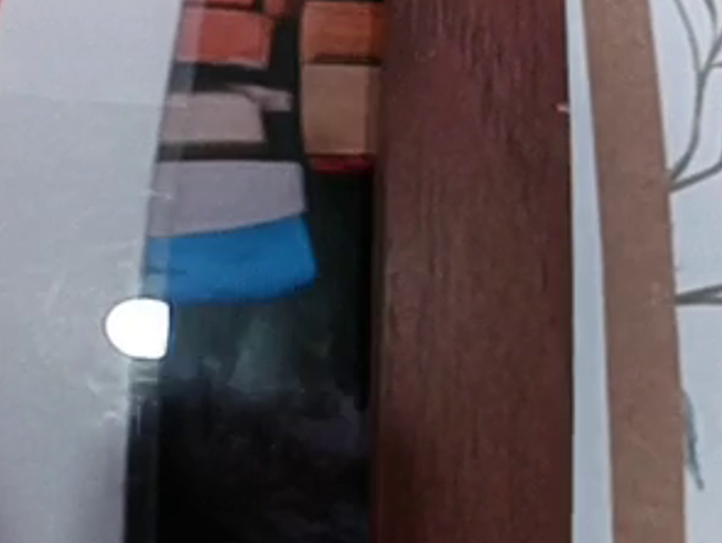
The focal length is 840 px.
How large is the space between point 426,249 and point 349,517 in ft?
0.124

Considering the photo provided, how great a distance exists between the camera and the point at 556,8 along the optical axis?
0.297 feet

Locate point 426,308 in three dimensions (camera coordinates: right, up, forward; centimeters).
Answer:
(0.7, -0.4, 8.5)

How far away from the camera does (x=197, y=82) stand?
10.9 centimetres

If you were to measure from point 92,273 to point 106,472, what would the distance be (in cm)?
2.4

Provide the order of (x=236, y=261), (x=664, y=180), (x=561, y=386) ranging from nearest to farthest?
(x=561, y=386)
(x=236, y=261)
(x=664, y=180)

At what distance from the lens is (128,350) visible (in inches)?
3.95

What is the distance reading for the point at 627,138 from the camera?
0.126 metres

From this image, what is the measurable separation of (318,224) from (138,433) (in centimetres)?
3.5

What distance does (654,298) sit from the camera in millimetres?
121

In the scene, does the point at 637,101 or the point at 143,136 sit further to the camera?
the point at 637,101

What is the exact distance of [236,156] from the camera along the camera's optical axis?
0.109 meters

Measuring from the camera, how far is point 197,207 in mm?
106

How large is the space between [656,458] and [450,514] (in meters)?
0.050

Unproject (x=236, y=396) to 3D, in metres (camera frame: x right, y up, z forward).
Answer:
(-0.015, -0.015, 0.102)

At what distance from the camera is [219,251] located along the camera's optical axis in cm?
10.5

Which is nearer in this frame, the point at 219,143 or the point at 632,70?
the point at 219,143

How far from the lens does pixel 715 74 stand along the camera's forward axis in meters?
0.135

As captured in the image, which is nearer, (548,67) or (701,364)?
(548,67)

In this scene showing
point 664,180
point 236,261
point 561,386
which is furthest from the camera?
point 664,180

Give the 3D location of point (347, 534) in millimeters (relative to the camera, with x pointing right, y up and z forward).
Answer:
(-2, -33, 102)

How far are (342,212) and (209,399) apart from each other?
0.097ft
